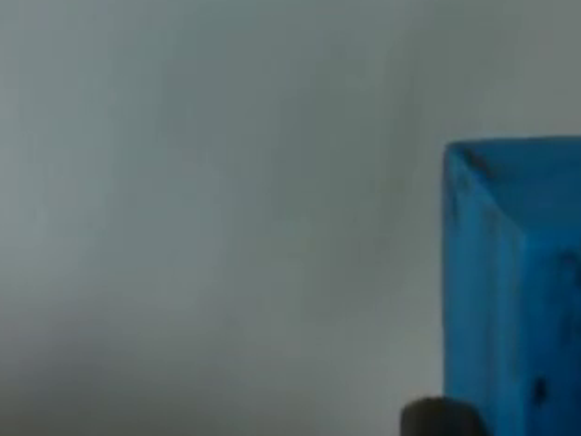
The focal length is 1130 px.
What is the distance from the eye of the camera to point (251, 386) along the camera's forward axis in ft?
0.716

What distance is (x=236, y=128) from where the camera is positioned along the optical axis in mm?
223

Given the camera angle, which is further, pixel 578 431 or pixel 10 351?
pixel 10 351

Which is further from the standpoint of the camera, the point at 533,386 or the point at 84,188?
the point at 84,188

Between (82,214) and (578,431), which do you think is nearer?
(578,431)

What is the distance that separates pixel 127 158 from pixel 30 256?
0.027m

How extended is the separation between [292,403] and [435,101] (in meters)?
0.065

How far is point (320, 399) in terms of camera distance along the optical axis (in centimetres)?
21.6

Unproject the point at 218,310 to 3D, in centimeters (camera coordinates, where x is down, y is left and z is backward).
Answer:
(1.8, 1.4, -21.8)

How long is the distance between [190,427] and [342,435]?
29 mm

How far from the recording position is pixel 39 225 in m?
0.223

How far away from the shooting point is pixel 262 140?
222 millimetres

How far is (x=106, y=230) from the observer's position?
222 mm

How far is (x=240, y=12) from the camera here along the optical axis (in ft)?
0.738

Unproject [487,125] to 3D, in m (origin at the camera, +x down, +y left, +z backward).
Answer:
(-0.018, -0.038, -0.219)

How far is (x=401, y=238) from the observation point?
0.717ft

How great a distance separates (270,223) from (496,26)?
0.058 metres

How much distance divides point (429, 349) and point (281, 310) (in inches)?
1.15

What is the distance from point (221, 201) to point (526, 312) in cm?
13.3

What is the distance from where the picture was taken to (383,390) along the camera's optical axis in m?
0.216

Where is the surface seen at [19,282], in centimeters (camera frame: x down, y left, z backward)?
(1.3, 5.3, -22.1)
